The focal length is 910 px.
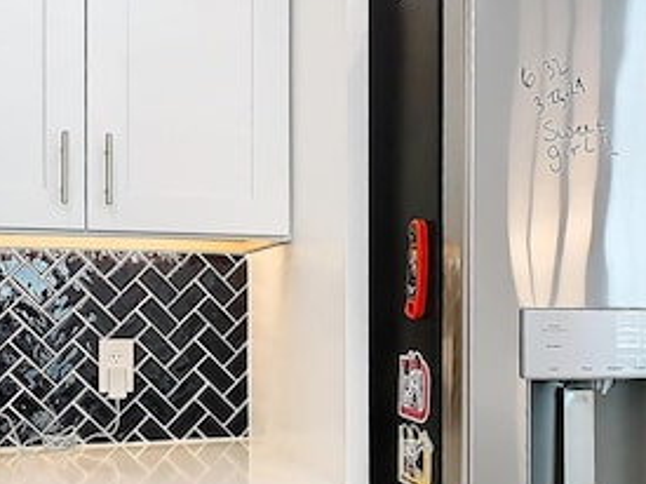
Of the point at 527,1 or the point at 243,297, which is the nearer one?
the point at 527,1

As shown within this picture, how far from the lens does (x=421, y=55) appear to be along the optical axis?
1.55 metres

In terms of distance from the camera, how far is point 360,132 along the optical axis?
1.65 metres

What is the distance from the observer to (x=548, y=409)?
1432 mm

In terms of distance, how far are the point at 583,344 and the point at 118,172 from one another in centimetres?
90

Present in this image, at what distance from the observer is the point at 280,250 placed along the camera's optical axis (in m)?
1.97

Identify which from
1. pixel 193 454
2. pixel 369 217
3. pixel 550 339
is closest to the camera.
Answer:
pixel 550 339

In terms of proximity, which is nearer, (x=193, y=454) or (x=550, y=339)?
(x=550, y=339)

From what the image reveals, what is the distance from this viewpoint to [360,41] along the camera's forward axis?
1664 millimetres

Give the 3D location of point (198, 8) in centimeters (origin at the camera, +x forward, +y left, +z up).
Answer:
(183, 25, 46)

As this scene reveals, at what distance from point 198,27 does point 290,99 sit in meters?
0.23

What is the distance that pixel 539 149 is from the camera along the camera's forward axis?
144 cm

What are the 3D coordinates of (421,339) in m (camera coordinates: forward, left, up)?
(1.50, -0.16, -0.16)

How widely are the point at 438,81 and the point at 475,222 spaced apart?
24 centimetres

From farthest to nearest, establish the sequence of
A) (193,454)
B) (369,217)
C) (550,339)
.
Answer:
(193,454) → (369,217) → (550,339)

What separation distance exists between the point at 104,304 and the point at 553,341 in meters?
1.10

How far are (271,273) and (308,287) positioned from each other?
0.24 m

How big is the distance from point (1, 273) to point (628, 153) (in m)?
1.32

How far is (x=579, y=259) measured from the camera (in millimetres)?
1444

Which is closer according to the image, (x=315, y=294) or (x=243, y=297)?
(x=315, y=294)

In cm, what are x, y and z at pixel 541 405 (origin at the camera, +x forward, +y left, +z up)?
(143, -33, -25)

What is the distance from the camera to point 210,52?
1.84 m

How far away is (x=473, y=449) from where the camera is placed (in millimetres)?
1373
